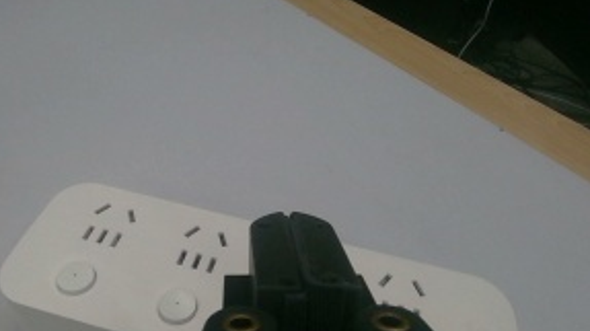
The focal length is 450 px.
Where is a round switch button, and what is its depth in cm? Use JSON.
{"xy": [177, 307], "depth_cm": 16.8}
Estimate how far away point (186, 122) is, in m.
0.29
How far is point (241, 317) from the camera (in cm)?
7.3
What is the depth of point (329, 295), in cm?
7.5
